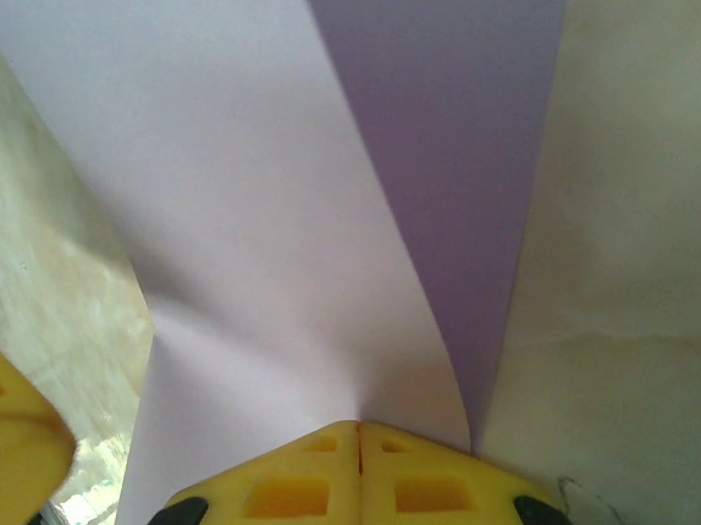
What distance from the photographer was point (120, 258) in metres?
0.14

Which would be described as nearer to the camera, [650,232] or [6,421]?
[650,232]

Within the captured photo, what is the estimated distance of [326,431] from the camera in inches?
3.32

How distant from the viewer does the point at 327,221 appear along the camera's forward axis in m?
0.08

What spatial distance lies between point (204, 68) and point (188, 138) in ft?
0.05

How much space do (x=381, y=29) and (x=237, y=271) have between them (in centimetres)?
5.8

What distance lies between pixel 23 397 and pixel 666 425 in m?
0.10

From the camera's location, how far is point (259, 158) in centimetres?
9.0

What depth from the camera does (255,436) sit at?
11.7 cm

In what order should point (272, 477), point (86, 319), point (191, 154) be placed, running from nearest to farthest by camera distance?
point (272, 477) → point (191, 154) → point (86, 319)

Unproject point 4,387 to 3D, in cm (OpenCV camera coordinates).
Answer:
(-6.3, 2.3, 8.7)

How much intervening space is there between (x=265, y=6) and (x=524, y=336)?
0.218ft

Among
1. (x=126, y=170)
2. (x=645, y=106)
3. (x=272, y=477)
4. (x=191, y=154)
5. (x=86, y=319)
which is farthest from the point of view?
(x=86, y=319)

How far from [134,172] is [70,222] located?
56mm

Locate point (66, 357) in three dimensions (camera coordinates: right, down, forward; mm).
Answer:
(-120, 40, 203)

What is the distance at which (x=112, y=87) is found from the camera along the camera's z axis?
0.393ft

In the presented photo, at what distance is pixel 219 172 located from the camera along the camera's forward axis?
100 millimetres

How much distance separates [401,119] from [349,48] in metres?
0.01

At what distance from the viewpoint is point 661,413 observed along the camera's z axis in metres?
0.06

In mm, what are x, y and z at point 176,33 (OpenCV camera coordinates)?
(-35, -46, 97)

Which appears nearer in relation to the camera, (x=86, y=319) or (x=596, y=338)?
(x=596, y=338)

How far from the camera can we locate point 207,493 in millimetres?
65

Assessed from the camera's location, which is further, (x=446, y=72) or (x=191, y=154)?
(x=191, y=154)
